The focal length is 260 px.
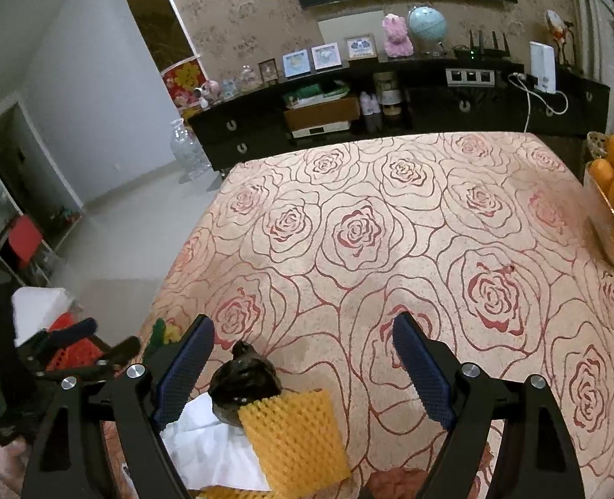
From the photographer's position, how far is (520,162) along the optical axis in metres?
0.30

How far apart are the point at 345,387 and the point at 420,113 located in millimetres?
1120

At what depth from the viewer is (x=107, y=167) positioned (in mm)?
2093

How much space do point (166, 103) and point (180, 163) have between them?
20.50 inches

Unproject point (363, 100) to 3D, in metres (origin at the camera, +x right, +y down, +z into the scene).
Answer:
(0.289, -0.760, 1.178)

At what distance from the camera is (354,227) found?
1.002 ft

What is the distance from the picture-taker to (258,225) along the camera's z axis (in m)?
0.36

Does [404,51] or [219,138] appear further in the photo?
[219,138]

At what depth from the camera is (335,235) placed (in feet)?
1.00

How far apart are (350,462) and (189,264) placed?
317 millimetres

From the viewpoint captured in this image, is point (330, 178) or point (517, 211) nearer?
point (517, 211)

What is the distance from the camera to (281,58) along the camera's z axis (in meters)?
1.01

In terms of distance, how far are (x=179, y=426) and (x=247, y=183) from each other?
401mm

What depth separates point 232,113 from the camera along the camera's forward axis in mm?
1142

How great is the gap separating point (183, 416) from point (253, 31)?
1.74 m

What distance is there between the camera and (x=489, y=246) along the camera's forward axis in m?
0.23

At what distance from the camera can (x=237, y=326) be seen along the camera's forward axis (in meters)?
0.26

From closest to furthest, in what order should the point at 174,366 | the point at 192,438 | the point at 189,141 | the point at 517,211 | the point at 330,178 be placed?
the point at 174,366
the point at 192,438
the point at 517,211
the point at 330,178
the point at 189,141

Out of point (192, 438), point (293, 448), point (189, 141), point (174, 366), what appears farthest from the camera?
point (189, 141)

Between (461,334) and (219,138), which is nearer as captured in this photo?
(461,334)

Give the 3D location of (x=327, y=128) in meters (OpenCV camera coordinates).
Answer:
(0.104, -0.591, 1.192)

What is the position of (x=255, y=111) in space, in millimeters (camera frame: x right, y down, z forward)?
(-248, -665, 1134)

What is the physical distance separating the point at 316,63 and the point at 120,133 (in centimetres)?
191.5
